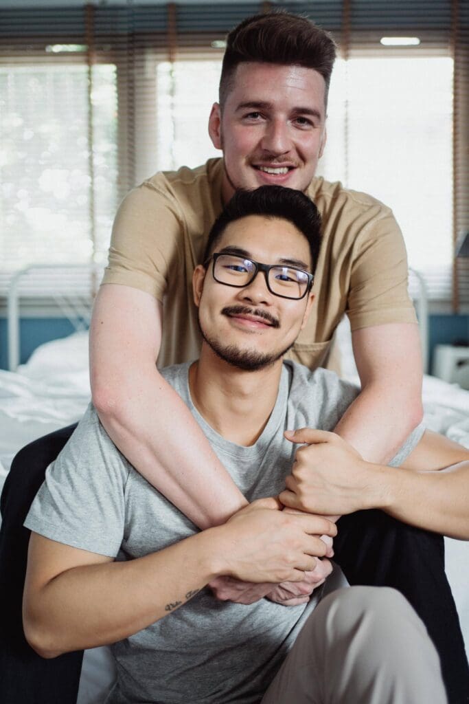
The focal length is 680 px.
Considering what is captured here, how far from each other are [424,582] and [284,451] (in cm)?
33

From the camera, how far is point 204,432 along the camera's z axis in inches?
48.0

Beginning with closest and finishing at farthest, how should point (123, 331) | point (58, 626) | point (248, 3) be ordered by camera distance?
point (58, 626) → point (123, 331) → point (248, 3)

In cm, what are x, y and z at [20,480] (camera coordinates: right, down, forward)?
(-36, 22, 114)

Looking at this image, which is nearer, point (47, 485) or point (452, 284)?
point (47, 485)

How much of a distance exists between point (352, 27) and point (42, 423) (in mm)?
3138

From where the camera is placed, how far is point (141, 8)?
4047 millimetres

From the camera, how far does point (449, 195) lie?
402 cm

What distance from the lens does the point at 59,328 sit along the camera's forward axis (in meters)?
4.22

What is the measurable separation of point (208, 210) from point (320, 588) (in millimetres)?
844

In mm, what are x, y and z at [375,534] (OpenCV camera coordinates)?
(230, 296, 1100)

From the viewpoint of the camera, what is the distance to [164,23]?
13.2 feet

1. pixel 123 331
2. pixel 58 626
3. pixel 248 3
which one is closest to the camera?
pixel 58 626

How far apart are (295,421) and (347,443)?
15 centimetres

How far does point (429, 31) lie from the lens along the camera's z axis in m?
3.94

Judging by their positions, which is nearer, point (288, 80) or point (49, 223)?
point (288, 80)

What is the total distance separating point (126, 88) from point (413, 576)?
3731 mm

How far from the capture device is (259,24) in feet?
4.69

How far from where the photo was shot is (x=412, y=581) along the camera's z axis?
1.01 metres

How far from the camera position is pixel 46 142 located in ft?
13.4

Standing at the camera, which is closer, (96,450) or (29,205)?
(96,450)

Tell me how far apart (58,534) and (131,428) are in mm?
195

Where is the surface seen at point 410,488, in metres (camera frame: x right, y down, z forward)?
(0.28, 0.22, 1.08)
